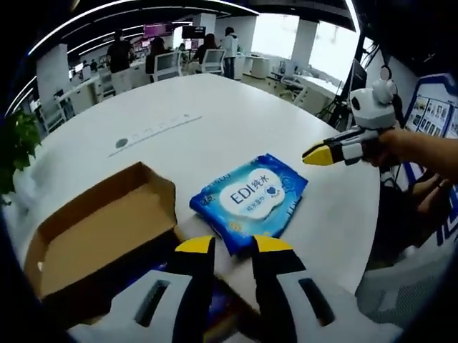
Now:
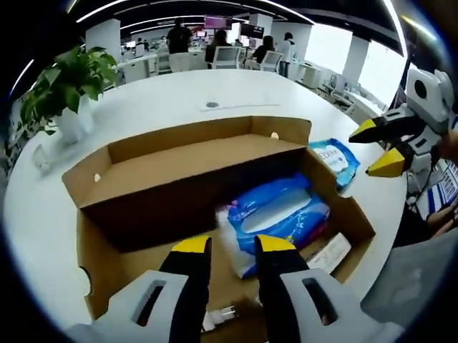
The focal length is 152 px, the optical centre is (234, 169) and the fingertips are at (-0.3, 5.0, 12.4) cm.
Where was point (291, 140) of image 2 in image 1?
[166, 208]
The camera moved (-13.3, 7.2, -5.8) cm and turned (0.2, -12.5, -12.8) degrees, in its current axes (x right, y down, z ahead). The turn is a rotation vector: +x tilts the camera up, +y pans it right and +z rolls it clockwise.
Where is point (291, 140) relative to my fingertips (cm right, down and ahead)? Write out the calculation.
Same point in image 1: (166, 208)
Lens distortion: too large to triangulate
Depth by eye ≈ 21.8 cm
Right of the camera ≈ 8.8 cm
Down from the camera ≈ -4.5 cm
Offset = (right, down, depth) - fingertips = (8.8, -4.5, 21.8) - (-0.3, 5.0, 12.4) = (9.1, -9.5, 9.4) cm
Between the fingers? no
